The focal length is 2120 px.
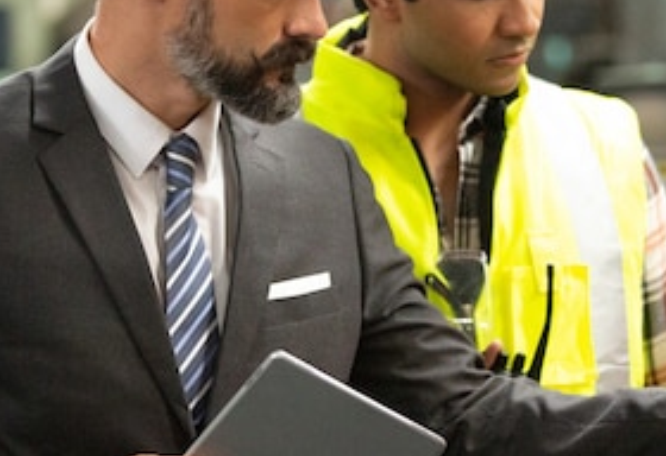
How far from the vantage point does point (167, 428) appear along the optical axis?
2049 millimetres

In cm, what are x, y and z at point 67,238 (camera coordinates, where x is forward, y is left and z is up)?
(206, 26, -1)

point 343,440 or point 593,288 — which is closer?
point 343,440

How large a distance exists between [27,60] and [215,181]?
778cm

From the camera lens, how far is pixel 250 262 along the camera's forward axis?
2.13 m

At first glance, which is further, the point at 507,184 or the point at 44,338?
the point at 507,184

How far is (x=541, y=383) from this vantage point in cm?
236

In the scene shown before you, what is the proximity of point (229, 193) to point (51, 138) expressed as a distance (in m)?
0.19

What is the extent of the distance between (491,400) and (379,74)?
42 centimetres

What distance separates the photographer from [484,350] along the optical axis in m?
2.36

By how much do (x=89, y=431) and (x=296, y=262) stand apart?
285 millimetres

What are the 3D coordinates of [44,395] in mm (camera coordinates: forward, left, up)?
(2028, 276, -160)

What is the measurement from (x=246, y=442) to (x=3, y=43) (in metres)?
8.15

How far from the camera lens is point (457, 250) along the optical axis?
2.42m

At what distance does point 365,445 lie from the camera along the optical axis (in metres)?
1.88

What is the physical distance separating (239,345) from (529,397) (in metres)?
0.36

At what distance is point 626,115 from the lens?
8.29 ft

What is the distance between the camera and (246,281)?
2.12m

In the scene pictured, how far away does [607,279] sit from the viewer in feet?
7.87

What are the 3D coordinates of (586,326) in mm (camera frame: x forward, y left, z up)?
(2389, -286, -111)

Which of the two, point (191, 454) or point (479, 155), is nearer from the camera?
point (191, 454)
